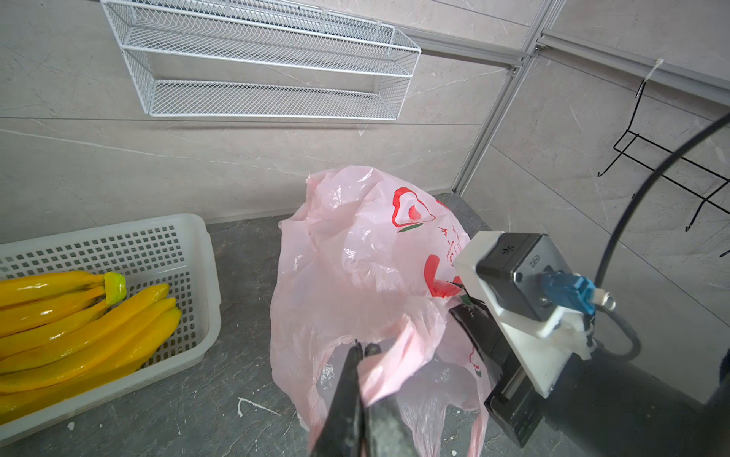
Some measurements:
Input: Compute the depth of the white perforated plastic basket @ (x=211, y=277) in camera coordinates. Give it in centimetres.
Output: Around 40.8 centimeters.
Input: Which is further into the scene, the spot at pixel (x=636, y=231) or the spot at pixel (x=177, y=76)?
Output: The spot at pixel (x=636, y=231) lies farther out.
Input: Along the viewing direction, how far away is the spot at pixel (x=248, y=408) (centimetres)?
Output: It's 38.5 centimeters away.
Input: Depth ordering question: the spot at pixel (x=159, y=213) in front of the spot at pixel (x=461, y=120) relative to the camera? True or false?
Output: true
